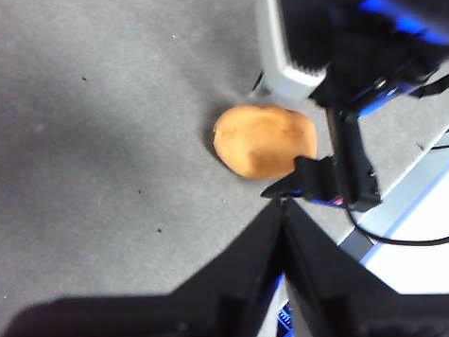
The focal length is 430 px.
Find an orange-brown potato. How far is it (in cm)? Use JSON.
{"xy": [259, 140], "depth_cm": 36.9}
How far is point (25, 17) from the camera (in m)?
0.38
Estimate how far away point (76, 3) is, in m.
0.40
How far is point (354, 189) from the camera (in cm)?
25.2
